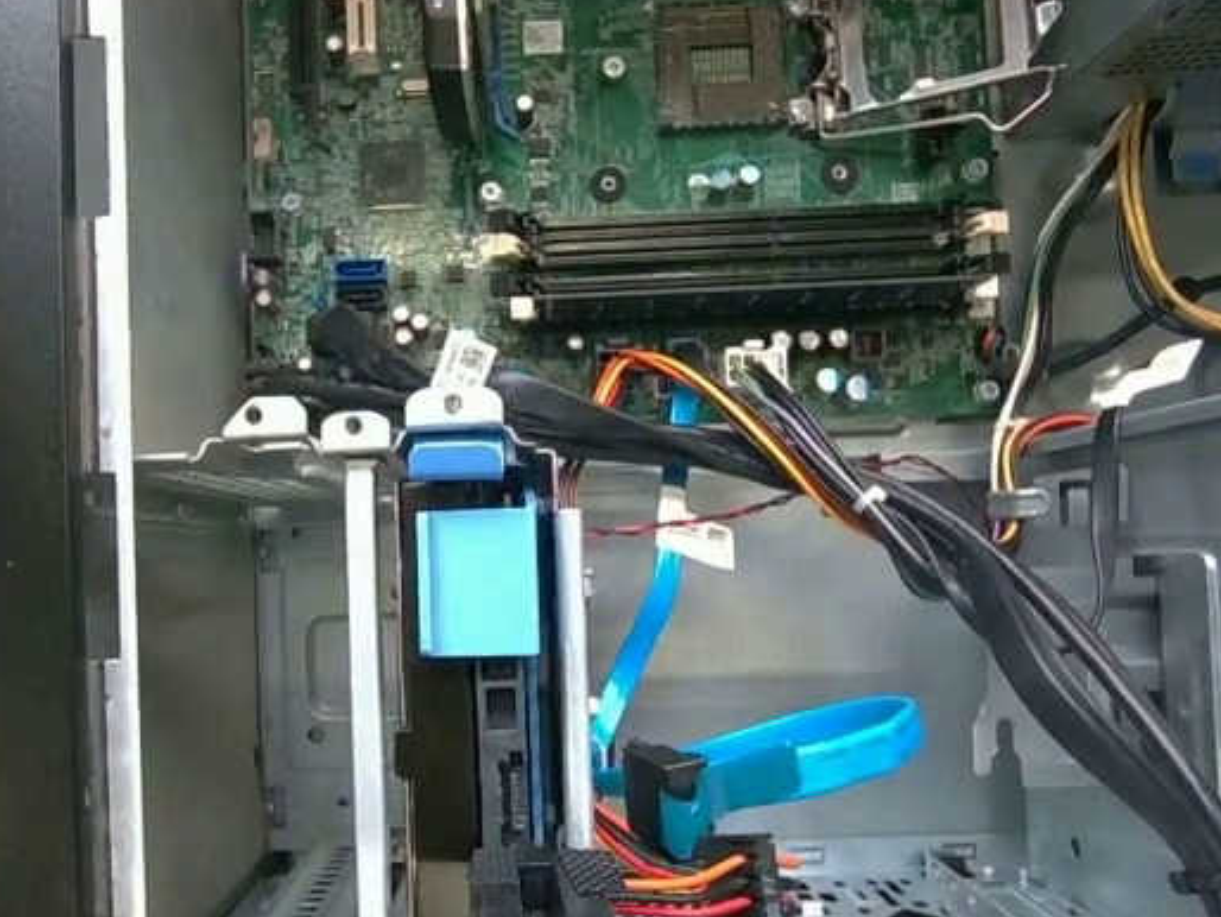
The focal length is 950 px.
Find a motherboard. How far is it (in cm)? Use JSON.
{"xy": [559, 153], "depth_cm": 31.0}
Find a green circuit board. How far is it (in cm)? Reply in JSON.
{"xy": [352, 176], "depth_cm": 31.2}
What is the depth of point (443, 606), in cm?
16.7
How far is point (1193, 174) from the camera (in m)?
0.307
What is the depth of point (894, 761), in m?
0.179
